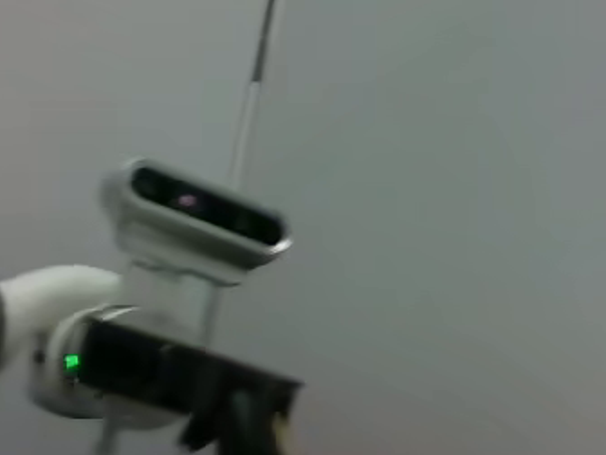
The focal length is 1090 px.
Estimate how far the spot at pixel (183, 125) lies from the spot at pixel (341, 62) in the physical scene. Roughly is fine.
5 inches.
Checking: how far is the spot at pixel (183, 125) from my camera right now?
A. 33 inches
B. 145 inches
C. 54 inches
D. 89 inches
A
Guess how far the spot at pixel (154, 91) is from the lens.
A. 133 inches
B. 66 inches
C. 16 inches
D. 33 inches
D
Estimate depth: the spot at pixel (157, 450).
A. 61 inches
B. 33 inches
B
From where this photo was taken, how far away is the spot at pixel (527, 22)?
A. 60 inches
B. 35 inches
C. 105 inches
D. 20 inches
B
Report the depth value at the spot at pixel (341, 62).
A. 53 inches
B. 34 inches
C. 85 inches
B
